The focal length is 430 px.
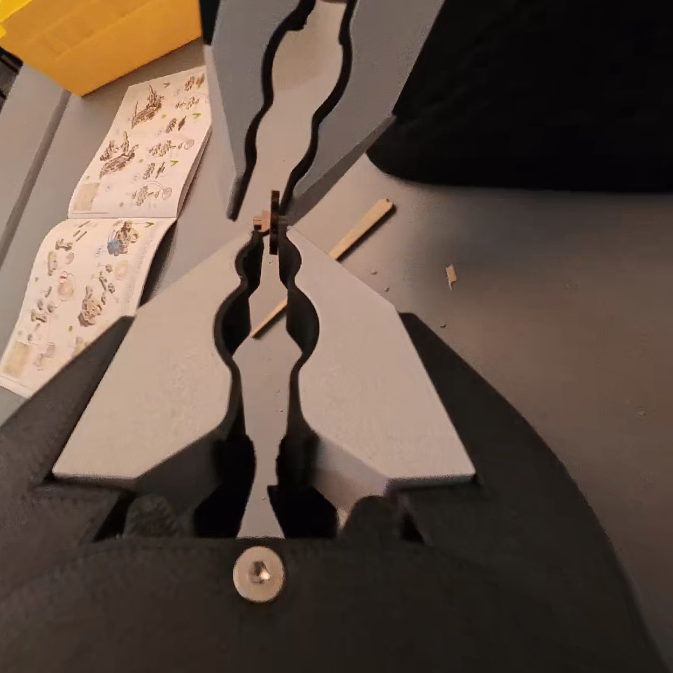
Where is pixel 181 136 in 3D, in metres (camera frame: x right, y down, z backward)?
(-0.128, -0.165, -0.317)

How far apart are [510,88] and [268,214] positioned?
13.0 centimetres

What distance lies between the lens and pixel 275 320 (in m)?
0.238

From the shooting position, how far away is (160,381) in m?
0.078

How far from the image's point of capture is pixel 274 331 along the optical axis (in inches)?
9.32

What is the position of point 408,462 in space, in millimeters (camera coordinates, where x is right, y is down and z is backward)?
(10, 18, -72)

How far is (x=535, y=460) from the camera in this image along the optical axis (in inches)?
2.96

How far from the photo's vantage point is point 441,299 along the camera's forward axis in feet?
0.683

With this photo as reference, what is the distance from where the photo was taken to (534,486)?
2.84 inches

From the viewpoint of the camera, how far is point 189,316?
92 mm

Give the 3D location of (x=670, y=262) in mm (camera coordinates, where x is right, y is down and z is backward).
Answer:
(121, -31, -180)

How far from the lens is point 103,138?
1.217 feet

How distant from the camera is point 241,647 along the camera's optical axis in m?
0.049

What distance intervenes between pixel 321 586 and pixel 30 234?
1.485 feet

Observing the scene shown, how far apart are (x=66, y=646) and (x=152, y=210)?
308 mm
